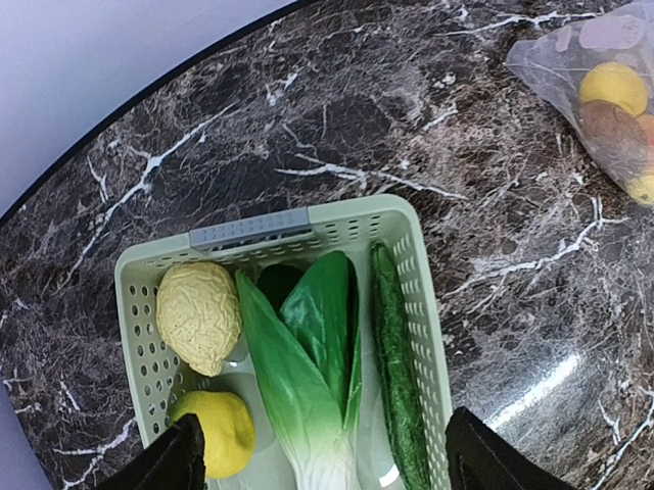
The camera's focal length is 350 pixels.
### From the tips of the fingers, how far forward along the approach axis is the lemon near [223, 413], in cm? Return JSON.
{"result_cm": 9.5}

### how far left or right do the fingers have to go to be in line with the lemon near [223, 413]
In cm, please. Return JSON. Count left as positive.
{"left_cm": 7.1}

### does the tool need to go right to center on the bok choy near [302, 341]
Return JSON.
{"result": false}

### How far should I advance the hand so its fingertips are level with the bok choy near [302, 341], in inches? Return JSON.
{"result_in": 4.2}

